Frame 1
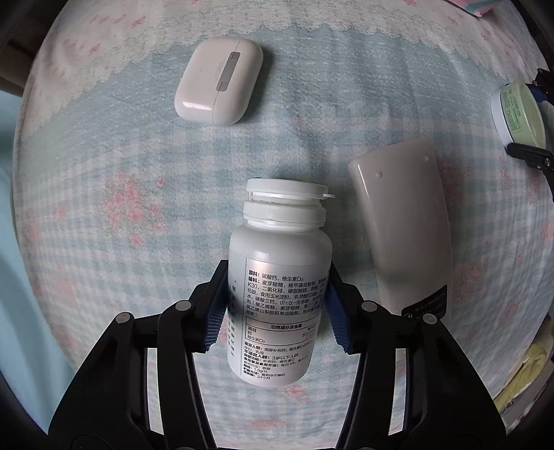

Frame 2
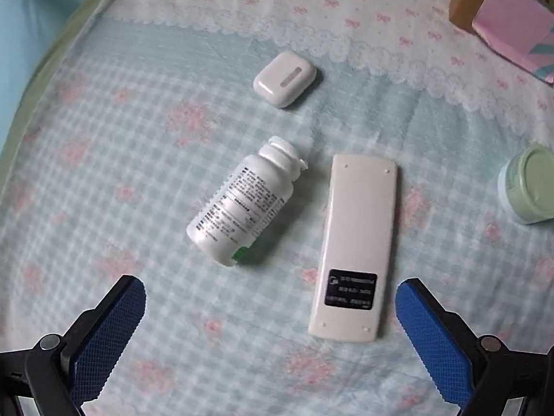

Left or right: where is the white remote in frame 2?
right

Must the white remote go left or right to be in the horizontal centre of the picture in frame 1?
left

